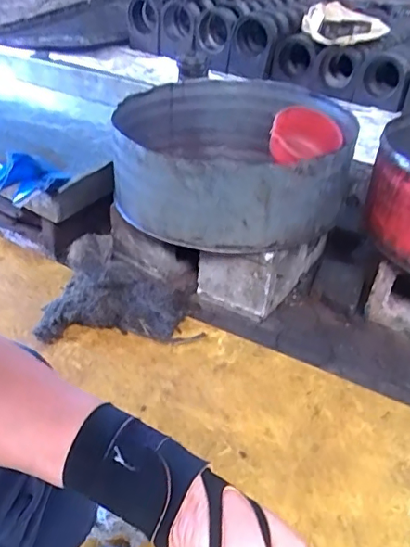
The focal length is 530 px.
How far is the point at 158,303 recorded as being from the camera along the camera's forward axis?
46.77 inches

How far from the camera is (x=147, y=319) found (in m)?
1.169

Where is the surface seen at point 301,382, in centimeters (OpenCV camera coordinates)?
(19.2, 21.7, 104.3)

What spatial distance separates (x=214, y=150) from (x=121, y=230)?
1.322 ft

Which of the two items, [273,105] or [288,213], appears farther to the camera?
[273,105]

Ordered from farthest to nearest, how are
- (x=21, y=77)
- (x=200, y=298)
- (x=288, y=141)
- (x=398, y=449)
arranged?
(x=21, y=77), (x=288, y=141), (x=200, y=298), (x=398, y=449)

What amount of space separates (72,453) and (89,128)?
5.562 ft

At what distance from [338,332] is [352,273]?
153 millimetres

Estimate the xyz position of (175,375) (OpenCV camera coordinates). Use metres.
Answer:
(-0.060, 0.209, 1.064)

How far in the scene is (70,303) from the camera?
1150 millimetres

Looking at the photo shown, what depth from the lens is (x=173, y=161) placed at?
1.048 meters

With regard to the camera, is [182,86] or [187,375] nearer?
[187,375]

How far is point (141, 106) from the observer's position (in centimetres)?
140.5

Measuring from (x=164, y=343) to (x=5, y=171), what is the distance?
1.845 ft

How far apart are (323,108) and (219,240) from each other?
516 mm

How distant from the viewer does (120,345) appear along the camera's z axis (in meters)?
1.119

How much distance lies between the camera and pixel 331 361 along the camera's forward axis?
1.098m

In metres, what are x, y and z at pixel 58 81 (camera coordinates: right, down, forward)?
(-0.593, -0.775, 2.158)

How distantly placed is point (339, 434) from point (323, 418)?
0.042 metres

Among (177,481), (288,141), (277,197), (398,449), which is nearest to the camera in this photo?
(177,481)

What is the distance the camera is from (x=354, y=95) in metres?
2.477

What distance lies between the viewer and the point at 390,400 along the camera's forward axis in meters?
1.016

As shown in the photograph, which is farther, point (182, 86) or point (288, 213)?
point (182, 86)
